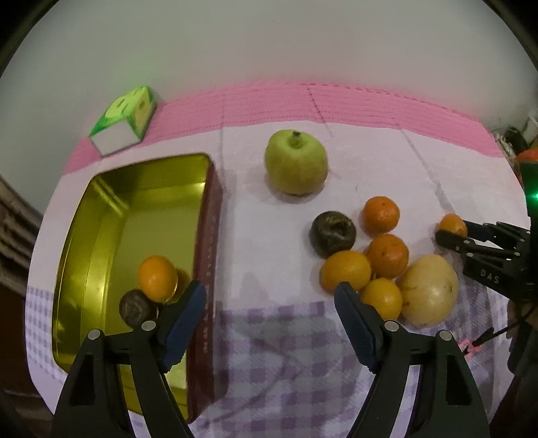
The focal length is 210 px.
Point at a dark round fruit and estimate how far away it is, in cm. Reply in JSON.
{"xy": [332, 233], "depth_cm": 17.0}
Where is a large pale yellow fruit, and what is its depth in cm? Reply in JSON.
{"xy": [429, 289], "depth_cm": 12.3}
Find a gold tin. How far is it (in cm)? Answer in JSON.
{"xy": [101, 216], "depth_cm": 20.7}
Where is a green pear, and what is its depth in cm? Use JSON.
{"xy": [296, 163], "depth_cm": 17.2}
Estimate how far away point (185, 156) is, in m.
0.19
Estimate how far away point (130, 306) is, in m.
0.14
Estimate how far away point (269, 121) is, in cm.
27.9
